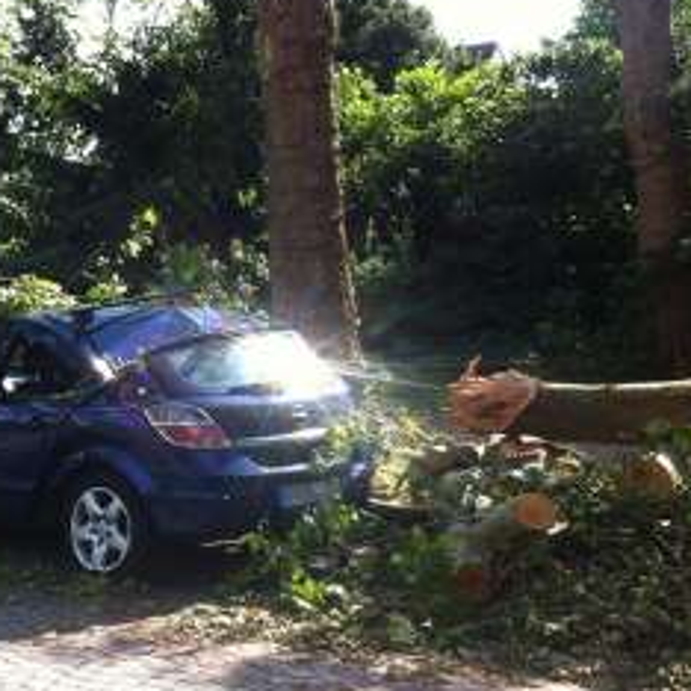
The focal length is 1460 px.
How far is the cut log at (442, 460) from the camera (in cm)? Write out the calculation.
Edges: (413, 466), (478, 448)
Actual span ≈ 38.1 cm
Apparent span = sqrt((478 - 413)^2 + (466 - 448)^2) = 67 px
Distance from the camera = focal length * actual span / apparent span = 1460 * 38.1 / 67 = 830.2 cm
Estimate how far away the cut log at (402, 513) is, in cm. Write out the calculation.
Edges: (364, 506), (433, 519)
Actual span ≈ 39.8 cm
Apparent span = sqrt((433 - 364)^2 + (519 - 506)^2) = 70 px
Distance from the camera = focal length * actual span / apparent span = 1460 * 39.8 / 70 = 830.1 cm
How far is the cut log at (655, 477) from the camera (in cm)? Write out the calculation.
Edges: (620, 477), (683, 477)
Actual span ≈ 32.2 cm
Apparent span = 683 - 620 = 63 px
Distance from the camera = focal length * actual span / apparent span = 1460 * 32.2 / 63 = 746.2 cm
